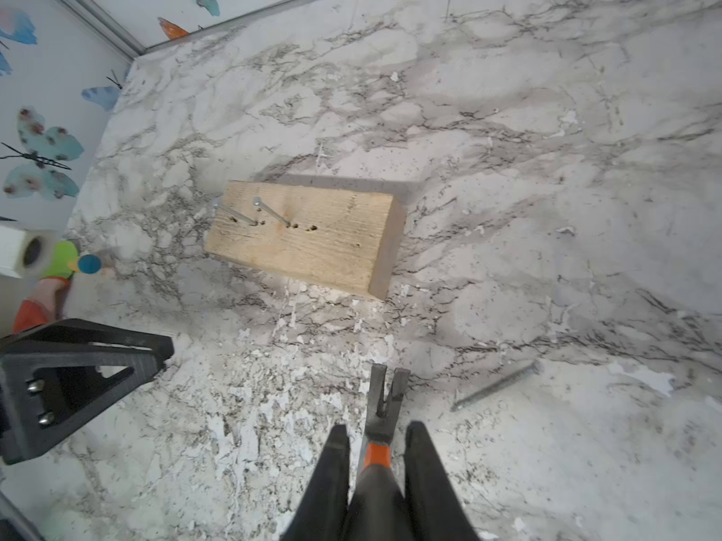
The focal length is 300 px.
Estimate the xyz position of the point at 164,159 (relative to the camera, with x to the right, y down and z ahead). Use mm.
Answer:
(-305, -160, 478)

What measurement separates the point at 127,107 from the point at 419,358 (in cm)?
68.1

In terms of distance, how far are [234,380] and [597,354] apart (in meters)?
0.315

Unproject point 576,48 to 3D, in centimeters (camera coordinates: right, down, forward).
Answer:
(18.6, -17.8, 25.5)

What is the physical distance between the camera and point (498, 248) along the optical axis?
241mm

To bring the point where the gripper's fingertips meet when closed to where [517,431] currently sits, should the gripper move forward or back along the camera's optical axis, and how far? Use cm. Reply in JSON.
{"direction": "forward", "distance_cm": 11.1}

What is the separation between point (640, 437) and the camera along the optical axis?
0.590 ft

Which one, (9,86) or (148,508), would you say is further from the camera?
(9,86)

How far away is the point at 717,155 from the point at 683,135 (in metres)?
0.023

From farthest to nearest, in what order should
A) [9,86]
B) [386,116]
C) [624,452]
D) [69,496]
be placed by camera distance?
[9,86], [69,496], [386,116], [624,452]

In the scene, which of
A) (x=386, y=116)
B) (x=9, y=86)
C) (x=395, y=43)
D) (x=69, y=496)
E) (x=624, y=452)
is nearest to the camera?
(x=624, y=452)

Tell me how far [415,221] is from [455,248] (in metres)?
0.044

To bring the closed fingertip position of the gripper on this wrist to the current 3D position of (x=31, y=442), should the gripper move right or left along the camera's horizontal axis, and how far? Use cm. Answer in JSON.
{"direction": "left", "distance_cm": 18.8}

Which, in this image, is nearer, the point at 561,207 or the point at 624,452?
the point at 624,452

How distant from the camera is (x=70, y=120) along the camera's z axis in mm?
590

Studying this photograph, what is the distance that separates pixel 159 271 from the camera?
1.356ft

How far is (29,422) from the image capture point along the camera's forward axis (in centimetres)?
17.5

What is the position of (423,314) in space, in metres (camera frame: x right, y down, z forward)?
(0.053, 0.034, 0.253)

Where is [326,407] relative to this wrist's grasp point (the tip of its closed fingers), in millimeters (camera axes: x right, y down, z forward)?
(-33, 62, 172)

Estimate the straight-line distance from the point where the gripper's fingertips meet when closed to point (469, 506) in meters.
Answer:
0.167

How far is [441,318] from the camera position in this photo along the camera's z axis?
0.245 m

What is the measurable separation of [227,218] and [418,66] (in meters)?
0.252

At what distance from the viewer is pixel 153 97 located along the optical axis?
544mm

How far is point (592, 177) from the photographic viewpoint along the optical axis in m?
0.225

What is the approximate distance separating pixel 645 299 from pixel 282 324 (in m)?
0.293

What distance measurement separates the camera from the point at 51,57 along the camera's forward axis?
55.5cm

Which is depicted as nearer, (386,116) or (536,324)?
(536,324)
